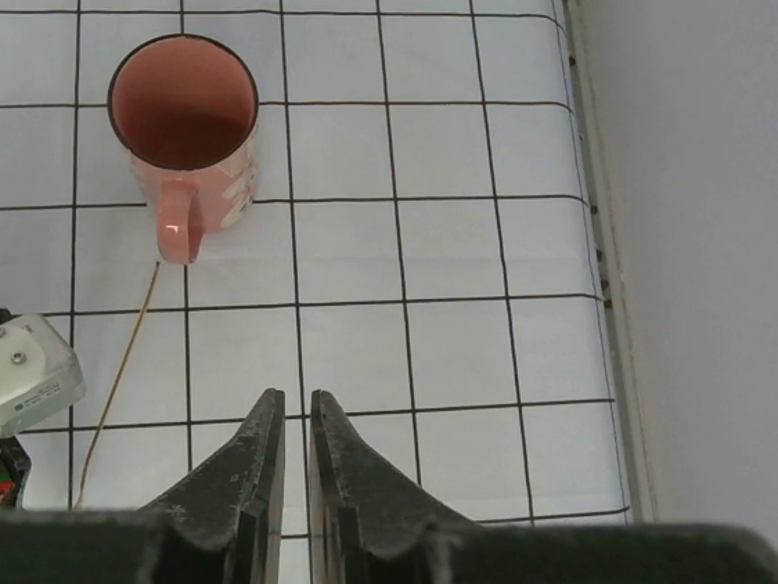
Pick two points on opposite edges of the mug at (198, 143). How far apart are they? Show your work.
True size ≈ 12.6 cm
Edges: (158, 37), (229, 225)
Size in pixels = √((229 − 158)² + (225 − 37)²) = 201 px
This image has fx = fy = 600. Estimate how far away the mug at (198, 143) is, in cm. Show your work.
Distance from the camera = focal length × true size ÷ size in pixels = 600 × 12.6 ÷ 201 = 37.6 cm
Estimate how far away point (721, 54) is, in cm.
38.7
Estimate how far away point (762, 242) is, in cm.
36.5
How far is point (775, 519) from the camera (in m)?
0.366
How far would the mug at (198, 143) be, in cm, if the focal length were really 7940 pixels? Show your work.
Distance from the camera = focal length × true size ÷ size in pixels = 7940 × 12.6 ÷ 201 = 497.7 cm
